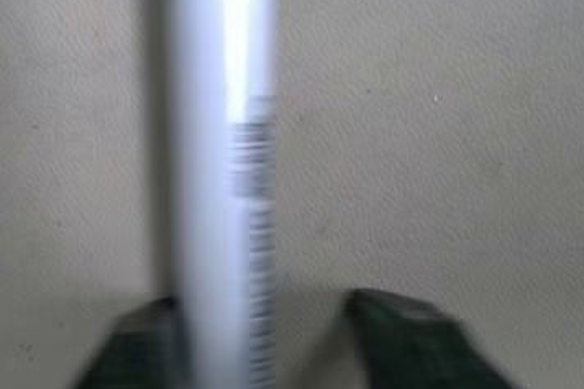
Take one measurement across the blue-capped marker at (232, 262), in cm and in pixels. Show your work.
True size ≈ 1.4 cm
Edge pixels: (177, 262), (273, 262)
Size in the image = 273 - 177 = 96 px
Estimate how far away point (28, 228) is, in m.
0.105
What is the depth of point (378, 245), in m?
0.105
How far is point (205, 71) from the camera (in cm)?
8.9
